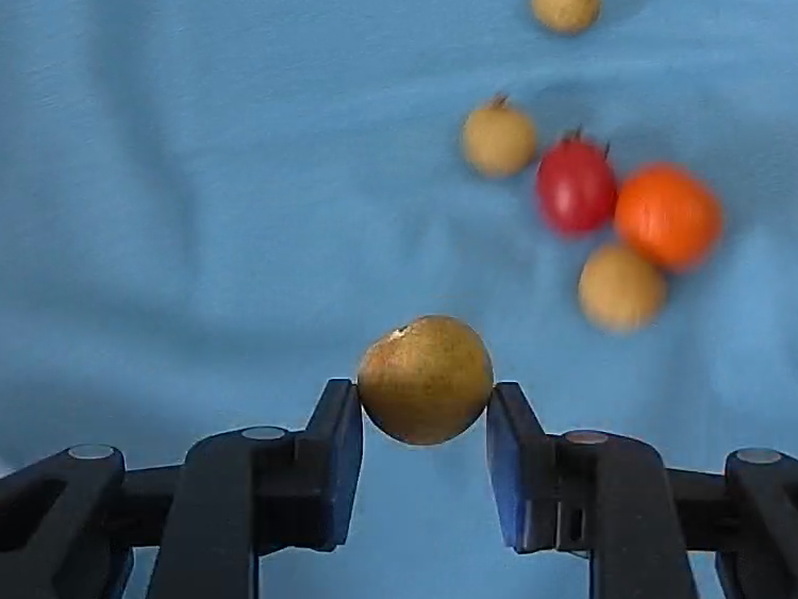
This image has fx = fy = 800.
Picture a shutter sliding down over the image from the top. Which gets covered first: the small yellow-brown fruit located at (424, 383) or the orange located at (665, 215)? The orange
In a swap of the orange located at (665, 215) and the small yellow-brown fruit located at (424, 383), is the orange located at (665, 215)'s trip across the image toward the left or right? Left
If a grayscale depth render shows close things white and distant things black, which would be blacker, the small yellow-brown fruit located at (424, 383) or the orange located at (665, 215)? The orange
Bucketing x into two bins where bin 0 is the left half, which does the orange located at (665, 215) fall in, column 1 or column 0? Column 1
